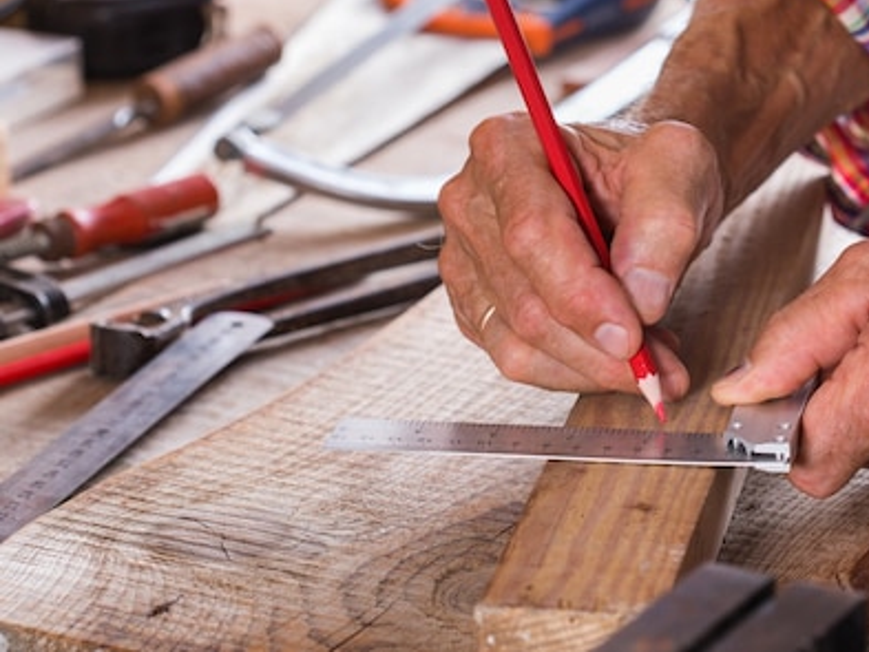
> How wide does the screwdriver at (x=169, y=93) measure?
(1) 0.03 metres (2) 0.05 metres
1
> Is the screwdriver at (x=169, y=93) farther from the camera than the wooden plank at (x=648, y=509), or is it the other way around?
(1) the wooden plank (2) the screwdriver
2
